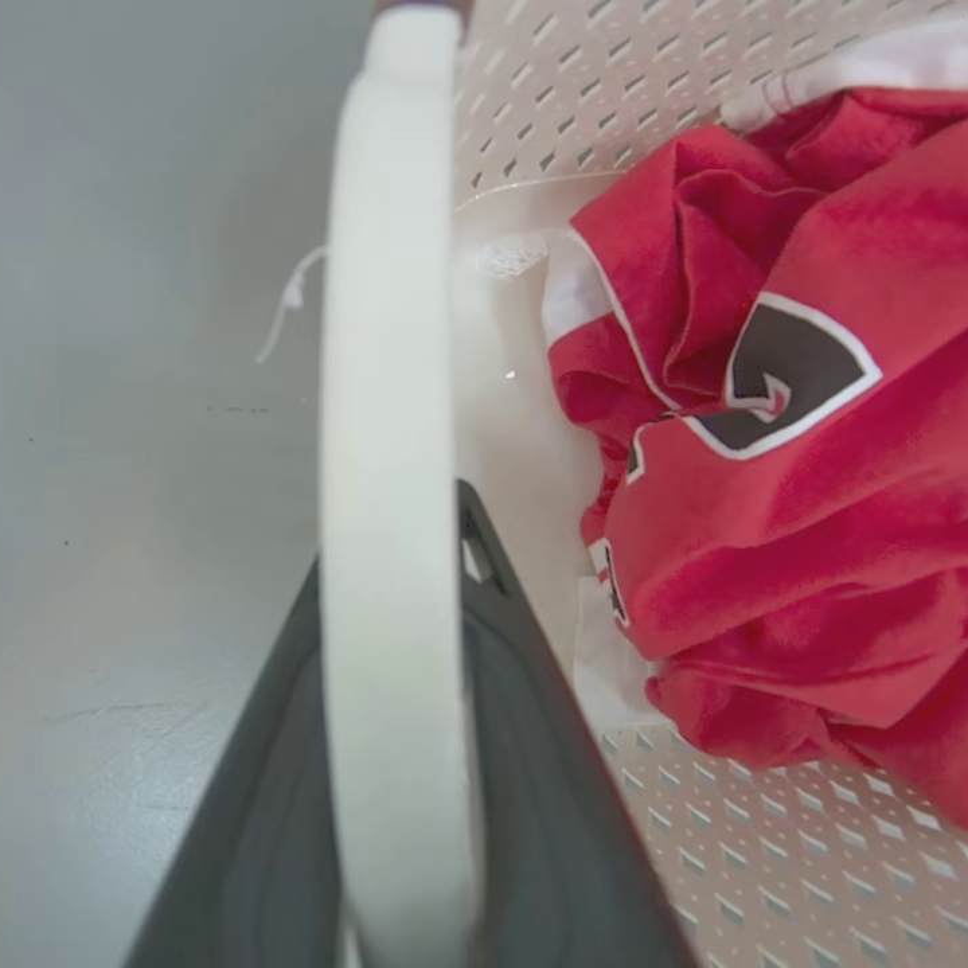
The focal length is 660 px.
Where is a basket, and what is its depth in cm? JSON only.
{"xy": [816, 871], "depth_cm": 16.3}
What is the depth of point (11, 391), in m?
0.19
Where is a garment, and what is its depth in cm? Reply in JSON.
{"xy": [918, 515], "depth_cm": 12.7}
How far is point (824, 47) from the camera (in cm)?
14.6
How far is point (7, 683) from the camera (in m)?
0.20
